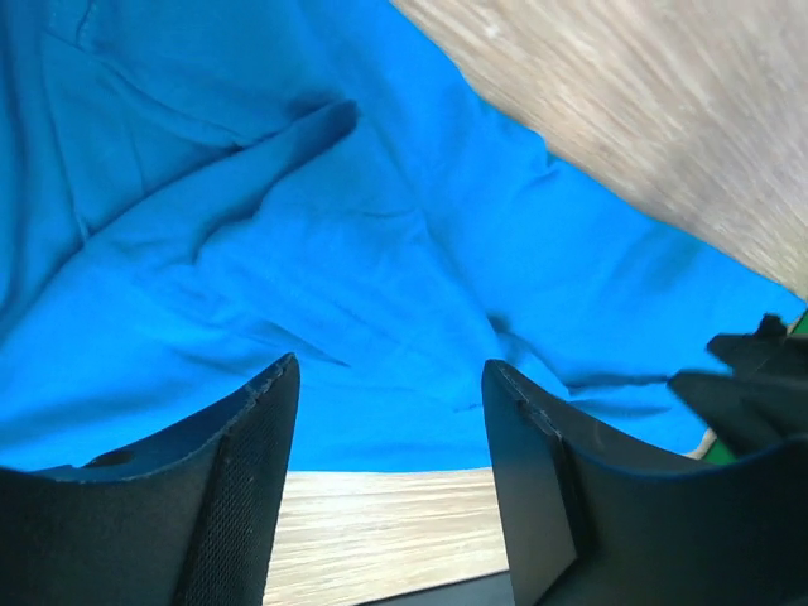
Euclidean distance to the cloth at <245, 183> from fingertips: 3.1 inches
